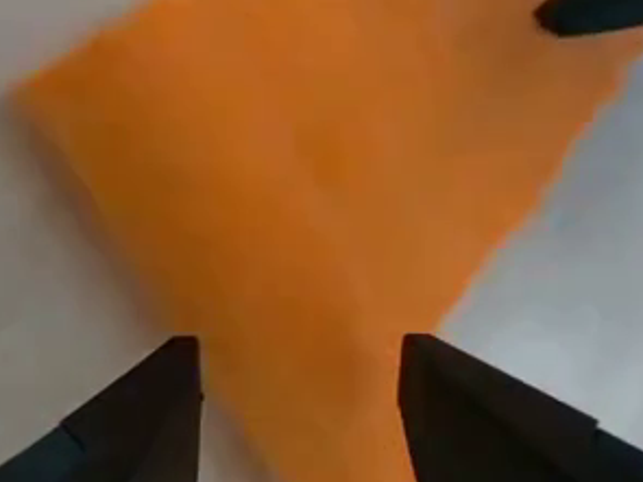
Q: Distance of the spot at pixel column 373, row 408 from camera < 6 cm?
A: nope
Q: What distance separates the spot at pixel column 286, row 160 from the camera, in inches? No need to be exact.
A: 5 in
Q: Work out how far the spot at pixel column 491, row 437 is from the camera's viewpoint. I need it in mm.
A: 76 mm
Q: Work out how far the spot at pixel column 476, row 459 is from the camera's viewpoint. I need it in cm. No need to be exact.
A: 8 cm
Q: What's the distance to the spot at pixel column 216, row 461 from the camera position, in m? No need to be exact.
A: 0.14 m
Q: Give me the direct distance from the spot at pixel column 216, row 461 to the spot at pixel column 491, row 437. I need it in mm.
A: 78 mm
